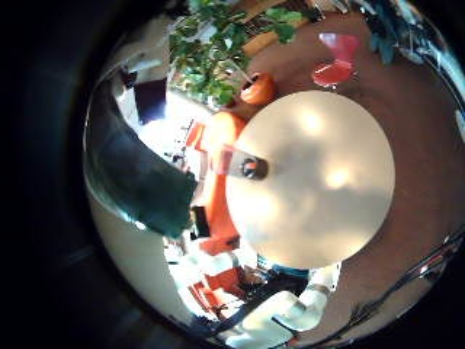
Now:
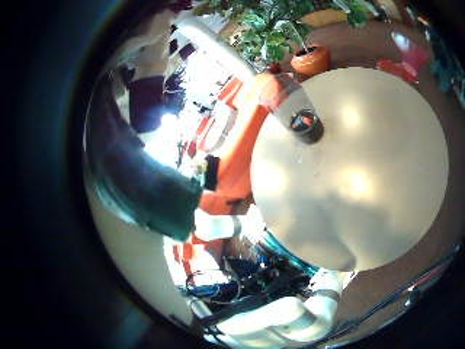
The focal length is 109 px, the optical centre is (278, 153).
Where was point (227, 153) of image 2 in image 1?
[209, 198]
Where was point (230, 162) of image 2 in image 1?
[214, 206]
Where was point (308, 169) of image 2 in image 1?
[267, 199]
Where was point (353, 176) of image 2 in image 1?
[298, 195]
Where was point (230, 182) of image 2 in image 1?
[221, 224]
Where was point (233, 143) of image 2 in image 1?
[210, 189]
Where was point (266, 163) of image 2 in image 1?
[238, 203]
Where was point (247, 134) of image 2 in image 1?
[220, 178]
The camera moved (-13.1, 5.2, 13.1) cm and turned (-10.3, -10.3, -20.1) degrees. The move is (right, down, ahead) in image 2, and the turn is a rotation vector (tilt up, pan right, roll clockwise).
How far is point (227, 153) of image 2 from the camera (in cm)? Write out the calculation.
Match in image 1: (209, 198)
Lens distortion: too large to triangulate
Depth by eye ≈ 104.0 cm
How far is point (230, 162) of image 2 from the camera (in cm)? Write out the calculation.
Match in image 1: (214, 206)
Lens distortion: too large to triangulate
Depth by eye ≈ 100.0 cm
